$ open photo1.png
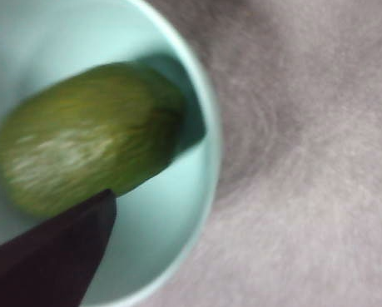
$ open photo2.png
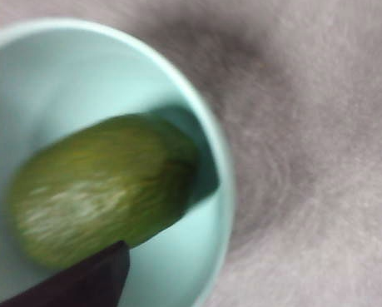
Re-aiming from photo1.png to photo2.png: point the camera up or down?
up
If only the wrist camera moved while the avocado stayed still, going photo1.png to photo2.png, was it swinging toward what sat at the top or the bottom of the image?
the top
